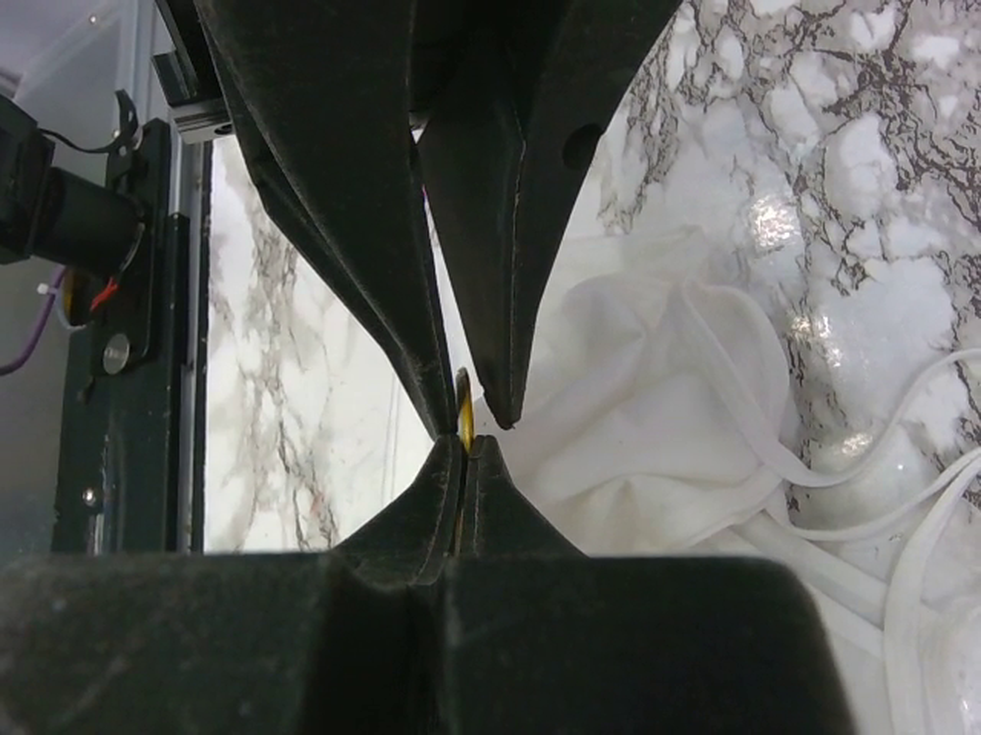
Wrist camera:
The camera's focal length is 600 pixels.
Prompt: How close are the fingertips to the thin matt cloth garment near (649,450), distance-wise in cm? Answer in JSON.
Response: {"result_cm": 6.9}

